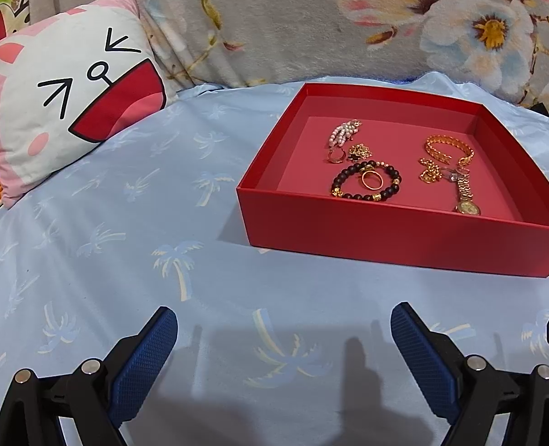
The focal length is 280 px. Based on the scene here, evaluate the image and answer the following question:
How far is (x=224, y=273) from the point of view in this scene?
0.585 feet

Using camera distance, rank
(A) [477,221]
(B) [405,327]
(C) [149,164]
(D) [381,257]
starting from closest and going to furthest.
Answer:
(B) [405,327] → (A) [477,221] → (D) [381,257] → (C) [149,164]

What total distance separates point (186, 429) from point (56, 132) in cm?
42.9

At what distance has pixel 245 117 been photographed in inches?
13.95

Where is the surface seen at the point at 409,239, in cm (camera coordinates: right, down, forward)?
(7.9, 1.0, 15.2)

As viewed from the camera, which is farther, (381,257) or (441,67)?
(441,67)

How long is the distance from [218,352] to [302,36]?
0.47 meters

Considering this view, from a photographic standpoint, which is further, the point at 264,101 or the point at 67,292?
the point at 264,101

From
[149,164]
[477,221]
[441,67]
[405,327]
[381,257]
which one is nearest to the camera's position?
[405,327]

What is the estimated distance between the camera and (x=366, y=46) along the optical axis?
0.38 metres

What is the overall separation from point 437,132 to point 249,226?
0.28m

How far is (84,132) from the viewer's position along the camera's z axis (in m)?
0.35

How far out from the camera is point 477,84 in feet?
1.17

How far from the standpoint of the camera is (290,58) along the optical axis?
436mm

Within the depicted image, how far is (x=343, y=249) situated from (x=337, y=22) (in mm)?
397

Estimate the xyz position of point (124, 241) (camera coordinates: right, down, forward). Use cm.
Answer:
(-12.5, 1.5, 21.0)

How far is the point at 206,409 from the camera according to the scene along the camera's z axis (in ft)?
0.37

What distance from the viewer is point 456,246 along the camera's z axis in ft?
0.47

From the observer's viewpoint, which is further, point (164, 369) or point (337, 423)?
point (164, 369)

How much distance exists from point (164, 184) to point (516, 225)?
299 mm

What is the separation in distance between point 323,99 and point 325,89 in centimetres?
1.4

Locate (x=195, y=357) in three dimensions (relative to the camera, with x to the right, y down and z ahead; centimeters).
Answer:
(-4.3, 7.2, 13.4)

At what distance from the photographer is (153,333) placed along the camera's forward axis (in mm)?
85
